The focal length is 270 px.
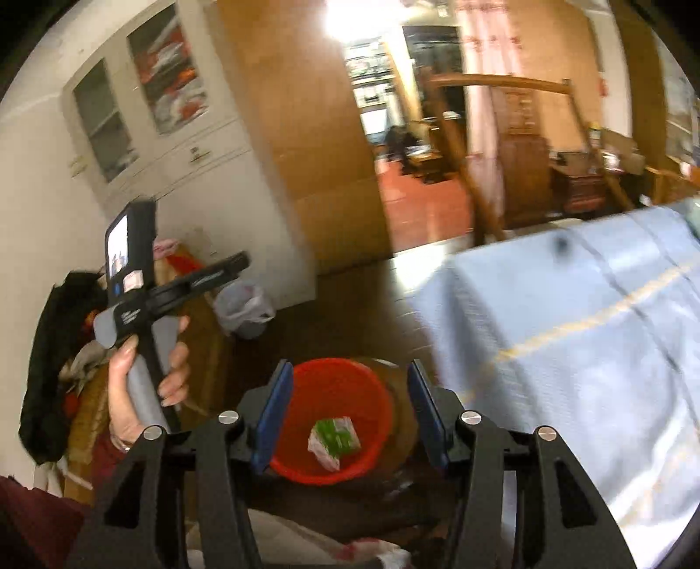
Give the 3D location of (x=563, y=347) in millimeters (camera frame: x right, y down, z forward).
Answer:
(153, 35, 149)

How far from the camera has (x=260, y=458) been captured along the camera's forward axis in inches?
2.69

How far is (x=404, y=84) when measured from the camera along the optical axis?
2.648m

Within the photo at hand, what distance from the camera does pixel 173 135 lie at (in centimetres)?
76.9

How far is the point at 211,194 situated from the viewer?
98.1cm

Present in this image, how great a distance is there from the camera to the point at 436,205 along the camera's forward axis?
7.501ft

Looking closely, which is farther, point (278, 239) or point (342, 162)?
point (342, 162)

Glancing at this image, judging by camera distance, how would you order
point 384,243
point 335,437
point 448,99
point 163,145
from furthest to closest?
point 448,99 → point 384,243 → point 163,145 → point 335,437

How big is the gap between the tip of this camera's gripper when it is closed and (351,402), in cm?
36.6

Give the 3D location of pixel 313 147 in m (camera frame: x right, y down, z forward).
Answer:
(-0.202, -0.809, 1.270)

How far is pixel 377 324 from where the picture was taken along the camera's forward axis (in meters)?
1.253

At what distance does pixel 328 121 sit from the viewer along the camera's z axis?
1188mm

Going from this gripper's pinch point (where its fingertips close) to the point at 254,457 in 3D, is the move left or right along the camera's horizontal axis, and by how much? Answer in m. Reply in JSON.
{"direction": "left", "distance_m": 0.029}

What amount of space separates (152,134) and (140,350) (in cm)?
112.7

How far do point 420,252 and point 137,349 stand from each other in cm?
161.8

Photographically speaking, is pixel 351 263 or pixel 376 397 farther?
pixel 351 263

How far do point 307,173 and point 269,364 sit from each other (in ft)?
3.342

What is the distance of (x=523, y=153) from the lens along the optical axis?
57.8cm

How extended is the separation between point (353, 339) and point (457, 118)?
289.9cm

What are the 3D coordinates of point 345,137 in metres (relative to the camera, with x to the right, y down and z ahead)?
(-0.034, -0.862, 1.256)

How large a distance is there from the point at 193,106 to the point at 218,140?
0.199 metres

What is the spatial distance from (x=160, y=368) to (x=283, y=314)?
1.281 metres

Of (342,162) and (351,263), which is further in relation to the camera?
(351,263)

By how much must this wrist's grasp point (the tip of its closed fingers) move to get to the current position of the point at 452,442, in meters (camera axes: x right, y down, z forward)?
(0.029, 0.007, -0.060)

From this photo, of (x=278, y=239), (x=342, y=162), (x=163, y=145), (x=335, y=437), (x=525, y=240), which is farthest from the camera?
(x=342, y=162)

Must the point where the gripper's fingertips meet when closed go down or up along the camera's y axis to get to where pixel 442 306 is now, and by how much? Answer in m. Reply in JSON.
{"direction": "up", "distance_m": 0.030}

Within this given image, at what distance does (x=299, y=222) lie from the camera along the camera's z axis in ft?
4.994
